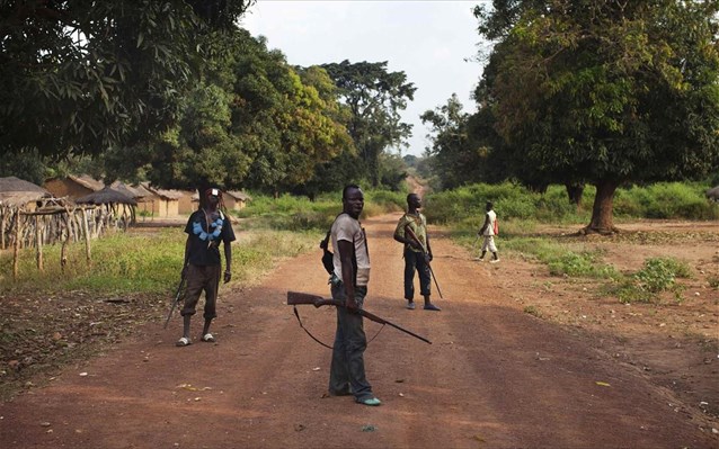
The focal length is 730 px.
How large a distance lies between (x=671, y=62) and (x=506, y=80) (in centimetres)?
556

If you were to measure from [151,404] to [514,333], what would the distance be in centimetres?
514

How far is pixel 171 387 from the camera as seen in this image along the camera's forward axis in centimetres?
664

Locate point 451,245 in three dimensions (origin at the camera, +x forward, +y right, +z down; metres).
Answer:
(25.39, 3.21, 0.75)

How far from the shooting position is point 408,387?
21.7ft

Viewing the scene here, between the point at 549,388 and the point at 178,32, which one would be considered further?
the point at 178,32

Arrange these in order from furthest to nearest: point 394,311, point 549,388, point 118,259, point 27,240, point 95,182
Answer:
point 95,182
point 27,240
point 118,259
point 394,311
point 549,388

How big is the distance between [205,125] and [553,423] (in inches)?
1111

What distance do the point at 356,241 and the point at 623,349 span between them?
4.34 metres

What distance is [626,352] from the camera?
28.6ft

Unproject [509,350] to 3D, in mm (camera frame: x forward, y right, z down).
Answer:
(8438, 1747, 1466)

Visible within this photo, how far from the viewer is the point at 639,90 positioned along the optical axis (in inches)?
947

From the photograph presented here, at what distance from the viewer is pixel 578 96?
23.8 m

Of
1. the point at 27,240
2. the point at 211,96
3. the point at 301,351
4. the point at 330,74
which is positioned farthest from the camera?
the point at 330,74

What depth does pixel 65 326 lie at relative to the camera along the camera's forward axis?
33.0 feet

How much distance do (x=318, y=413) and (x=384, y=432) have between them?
73cm

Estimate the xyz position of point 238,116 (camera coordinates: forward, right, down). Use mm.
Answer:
(34906, -5821, -5199)

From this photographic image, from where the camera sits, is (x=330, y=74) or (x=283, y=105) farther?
(x=330, y=74)

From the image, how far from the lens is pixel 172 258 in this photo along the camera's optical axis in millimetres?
16750

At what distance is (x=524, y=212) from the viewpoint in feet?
127

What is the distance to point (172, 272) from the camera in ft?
49.2

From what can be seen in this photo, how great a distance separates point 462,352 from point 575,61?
19035 millimetres

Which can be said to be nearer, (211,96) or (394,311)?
(394,311)
